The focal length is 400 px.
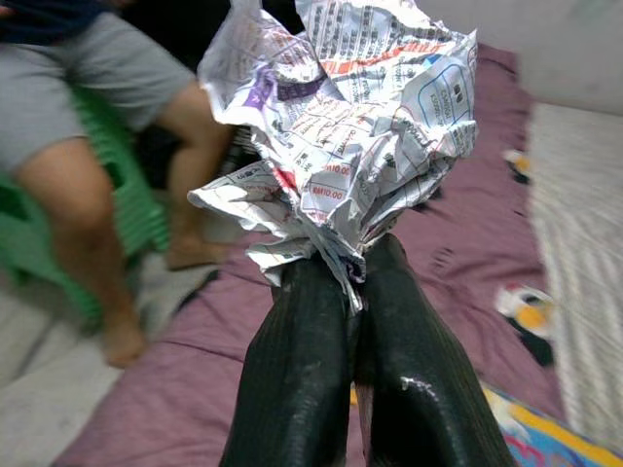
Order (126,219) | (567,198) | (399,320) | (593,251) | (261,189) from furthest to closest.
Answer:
(126,219) → (567,198) → (593,251) → (261,189) → (399,320)

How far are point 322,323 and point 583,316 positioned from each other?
2.093 feet

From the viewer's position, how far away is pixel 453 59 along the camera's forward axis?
97mm

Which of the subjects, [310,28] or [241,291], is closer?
[310,28]

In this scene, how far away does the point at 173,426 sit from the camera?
0.397m

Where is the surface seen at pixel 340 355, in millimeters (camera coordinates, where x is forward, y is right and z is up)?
(60, 4, -19)

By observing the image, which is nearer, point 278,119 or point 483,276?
point 278,119

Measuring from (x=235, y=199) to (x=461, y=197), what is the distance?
0.718 meters

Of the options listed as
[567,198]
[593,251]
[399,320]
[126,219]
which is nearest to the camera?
[399,320]

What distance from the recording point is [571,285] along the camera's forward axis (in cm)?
60.9

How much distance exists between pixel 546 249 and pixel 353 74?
27.05 inches

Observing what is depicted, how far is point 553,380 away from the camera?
1.505ft

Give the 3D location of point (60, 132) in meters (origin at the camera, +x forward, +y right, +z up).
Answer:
(0.672, -0.424, 0.164)

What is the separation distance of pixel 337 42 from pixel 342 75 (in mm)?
11

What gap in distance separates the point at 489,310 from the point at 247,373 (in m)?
0.535

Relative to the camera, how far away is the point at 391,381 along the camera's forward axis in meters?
0.058

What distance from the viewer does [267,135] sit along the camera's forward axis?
0.317ft

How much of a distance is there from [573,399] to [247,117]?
53.3 centimetres

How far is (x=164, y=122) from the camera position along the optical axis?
0.897 m

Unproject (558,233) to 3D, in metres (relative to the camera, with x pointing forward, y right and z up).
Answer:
(0.714, 0.442, -0.005)

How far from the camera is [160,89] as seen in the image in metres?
0.868

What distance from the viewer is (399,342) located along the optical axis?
0.200 ft

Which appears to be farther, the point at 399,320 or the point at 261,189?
the point at 261,189
